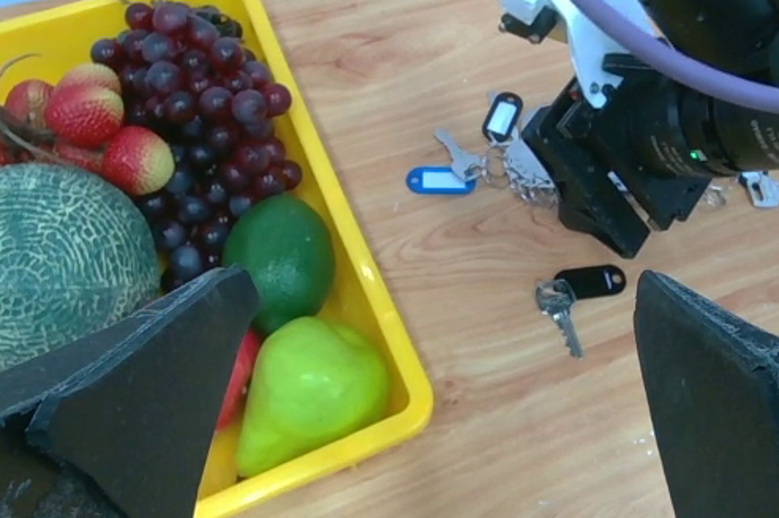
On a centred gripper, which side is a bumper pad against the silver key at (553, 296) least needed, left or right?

Left

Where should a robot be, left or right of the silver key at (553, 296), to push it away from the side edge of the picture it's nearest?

Right

